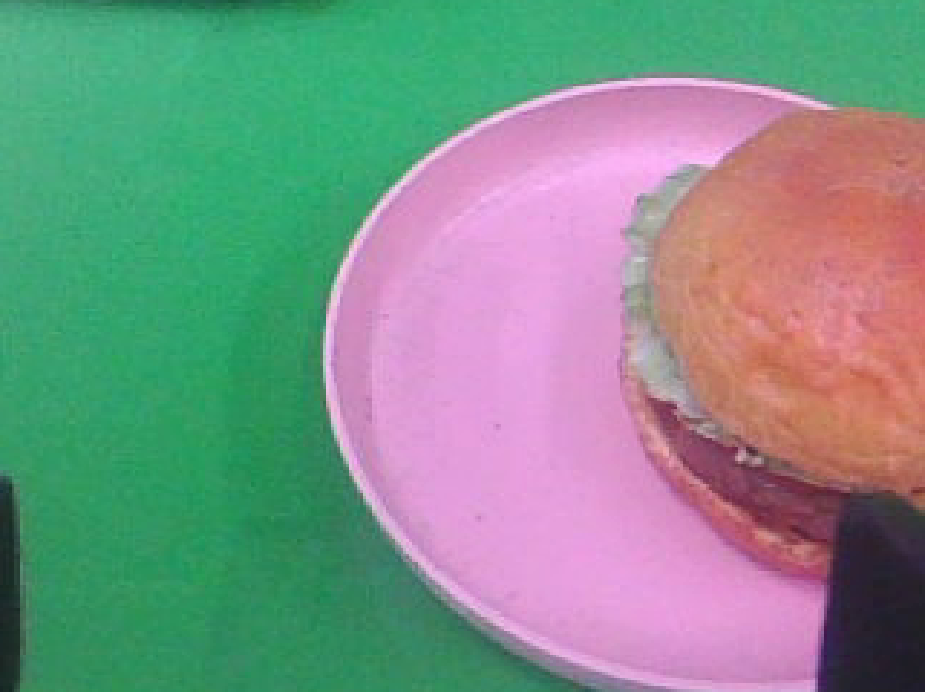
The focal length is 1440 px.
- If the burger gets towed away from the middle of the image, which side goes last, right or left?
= left
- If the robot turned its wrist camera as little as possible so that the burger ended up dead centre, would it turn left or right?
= right
